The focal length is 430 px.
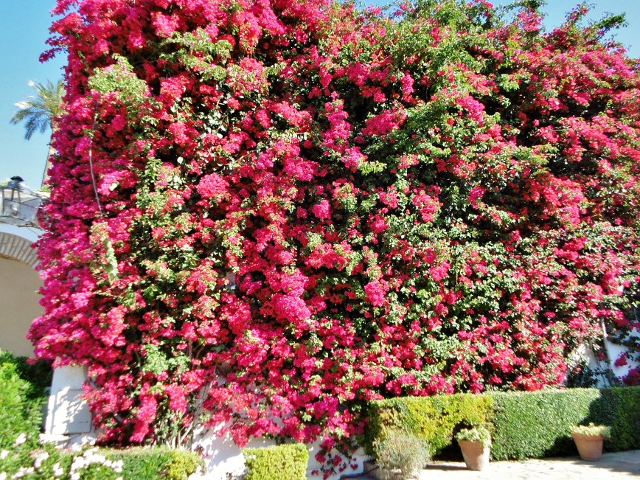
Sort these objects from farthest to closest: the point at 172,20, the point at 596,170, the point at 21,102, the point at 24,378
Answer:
the point at 21,102 > the point at 596,170 > the point at 172,20 > the point at 24,378

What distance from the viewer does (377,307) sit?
6380 mm

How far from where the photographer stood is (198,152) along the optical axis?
6460mm

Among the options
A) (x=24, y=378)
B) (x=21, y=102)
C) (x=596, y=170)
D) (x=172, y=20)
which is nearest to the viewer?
(x=24, y=378)

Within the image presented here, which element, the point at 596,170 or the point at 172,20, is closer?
the point at 172,20

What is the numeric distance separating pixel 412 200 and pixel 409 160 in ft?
2.09

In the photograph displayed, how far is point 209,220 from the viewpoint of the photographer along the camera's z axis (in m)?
6.20

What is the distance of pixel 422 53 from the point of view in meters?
7.43

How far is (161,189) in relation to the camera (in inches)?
241

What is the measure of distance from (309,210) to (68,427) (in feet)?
14.3

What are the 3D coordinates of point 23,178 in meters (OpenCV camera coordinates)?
(-4.66, -0.98, 6.78)

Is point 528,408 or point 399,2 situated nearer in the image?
point 528,408

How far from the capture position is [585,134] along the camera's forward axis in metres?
7.75

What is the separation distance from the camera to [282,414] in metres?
5.97

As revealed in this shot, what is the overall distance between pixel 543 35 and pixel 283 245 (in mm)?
7394

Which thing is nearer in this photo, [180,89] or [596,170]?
[180,89]

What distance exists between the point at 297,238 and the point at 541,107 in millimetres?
5409

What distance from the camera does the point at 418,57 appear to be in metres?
7.48

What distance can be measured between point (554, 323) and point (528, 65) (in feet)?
15.9

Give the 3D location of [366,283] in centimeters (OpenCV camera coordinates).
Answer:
(70, 65, 647)

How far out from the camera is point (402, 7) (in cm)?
866

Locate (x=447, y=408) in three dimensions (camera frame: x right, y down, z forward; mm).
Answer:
(1749, 2321, 5997)

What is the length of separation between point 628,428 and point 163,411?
22.7 ft
